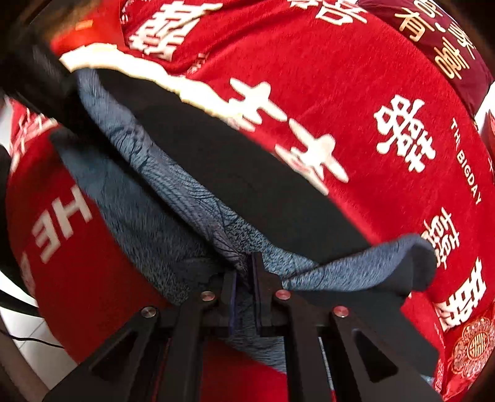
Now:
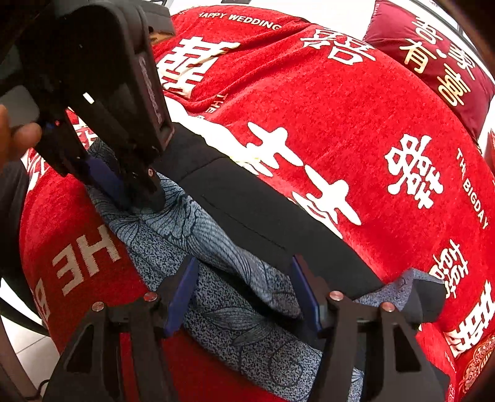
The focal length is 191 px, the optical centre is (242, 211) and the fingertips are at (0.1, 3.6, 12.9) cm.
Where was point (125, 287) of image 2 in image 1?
[97, 246]
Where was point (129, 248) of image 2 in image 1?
[99, 204]
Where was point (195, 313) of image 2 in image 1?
[161, 265]
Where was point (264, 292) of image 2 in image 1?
[230, 249]
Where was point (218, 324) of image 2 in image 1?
[184, 276]
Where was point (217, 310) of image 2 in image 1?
[182, 261]
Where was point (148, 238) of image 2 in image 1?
[113, 189]
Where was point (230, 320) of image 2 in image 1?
[195, 272]
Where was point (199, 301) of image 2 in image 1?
[165, 250]
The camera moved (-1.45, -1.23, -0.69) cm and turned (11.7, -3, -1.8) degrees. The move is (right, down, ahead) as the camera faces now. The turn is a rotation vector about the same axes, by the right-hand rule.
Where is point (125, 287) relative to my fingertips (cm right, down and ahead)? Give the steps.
Same point in image 1: (97, 246)
Lens distortion: too large to triangulate
Estimated depth ≈ 11.0 cm
Right of the camera ≈ -8.4 cm
Down from the camera ≈ 5.5 cm
Offset = (right, down, depth) − fingertips = (-8.4, 5.5, 11.0) − (0.1, 3.6, 12.9) = (-8.5, 1.9, -1.9) cm
Between the fingers? no
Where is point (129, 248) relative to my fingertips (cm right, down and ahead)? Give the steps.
Same point in image 1: (99, 204)
Lens distortion: too large to triangulate
Estimated depth ≈ 12.6 cm
Right of the camera ≈ -8.7 cm
Down from the camera ≈ 2.9 cm
Offset = (right, down, depth) − fingertips = (-8.7, 2.9, 12.6) − (0.1, 3.6, 12.9) = (-8.8, -0.7, -0.3) cm
Between the fingers? no
